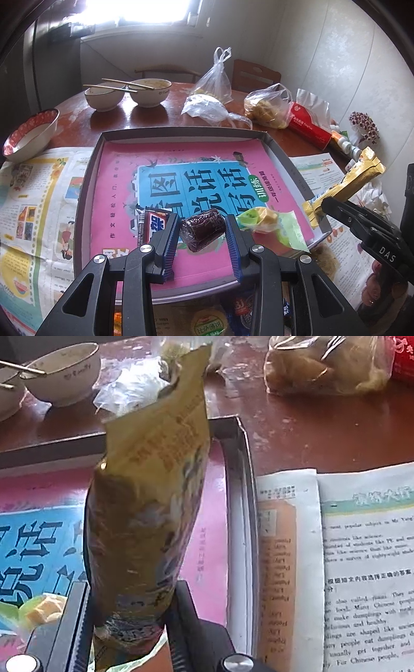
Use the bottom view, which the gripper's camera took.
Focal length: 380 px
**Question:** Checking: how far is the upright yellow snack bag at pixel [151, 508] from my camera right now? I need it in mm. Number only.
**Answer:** 72

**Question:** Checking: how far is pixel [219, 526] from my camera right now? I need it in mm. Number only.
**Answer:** 237

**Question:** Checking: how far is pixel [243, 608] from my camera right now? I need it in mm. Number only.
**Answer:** 189

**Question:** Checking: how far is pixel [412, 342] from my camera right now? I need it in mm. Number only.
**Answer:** 328

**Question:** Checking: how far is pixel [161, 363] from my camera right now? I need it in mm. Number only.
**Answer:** 381

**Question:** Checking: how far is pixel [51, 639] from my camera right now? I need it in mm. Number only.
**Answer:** 85

